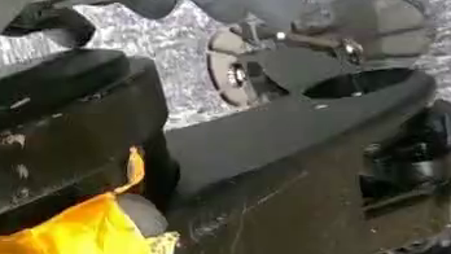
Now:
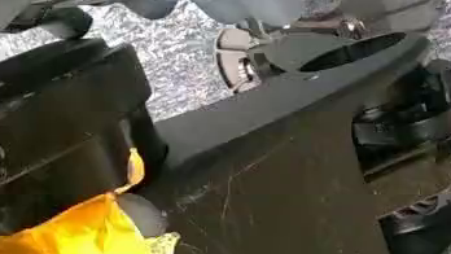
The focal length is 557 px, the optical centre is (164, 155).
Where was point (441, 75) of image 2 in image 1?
[445, 118]
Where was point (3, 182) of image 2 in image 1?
[23, 202]
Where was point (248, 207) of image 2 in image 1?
[257, 241]
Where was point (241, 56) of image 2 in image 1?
[232, 60]
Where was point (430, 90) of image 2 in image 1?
[432, 130]
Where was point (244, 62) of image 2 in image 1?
[234, 68]
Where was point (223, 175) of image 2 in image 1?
[237, 207]
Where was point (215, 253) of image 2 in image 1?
out of view
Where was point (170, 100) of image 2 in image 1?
hidden
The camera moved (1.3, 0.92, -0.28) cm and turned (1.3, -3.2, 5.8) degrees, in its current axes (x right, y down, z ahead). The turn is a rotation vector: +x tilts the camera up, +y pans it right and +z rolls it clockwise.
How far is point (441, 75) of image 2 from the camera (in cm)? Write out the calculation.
Same point in image 1: (445, 118)
Lens distortion: small
Corrected for the turn = (445, 118) rotated by (-1.3, 3.2, -5.8) degrees = (480, 99)
Disparity in x = 480 - 441 = 39 px
Pixels from centre = 480 - 164 = 316 px
Depth = (focal length · move right - pixels from centre · move ahead) / disparity = (557 · 1.3 - 316 · (-0.28)) / 39 = (724.1 - (-88.48)) / 39 = 812.58 / 39 = 20.8 cm
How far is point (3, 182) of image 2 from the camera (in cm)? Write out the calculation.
Same point in image 1: (23, 202)
Lens distortion: small
Corrected for the turn = (23, 202) rotated by (-1.3, 3.2, -5.8) degrees = (61, 226)
Disparity in x = 61 - 3 = 58 px
Pixels from centre = 61 - 164 = -103 px
Depth = (focal length · move right - pixels from centre · move ahead) / disparity = (557 · 1.3 - (-103) · (-0.28)) / 58 = (724.1 - 28.84) / 58 = 695.26 / 58 = 12.0 cm
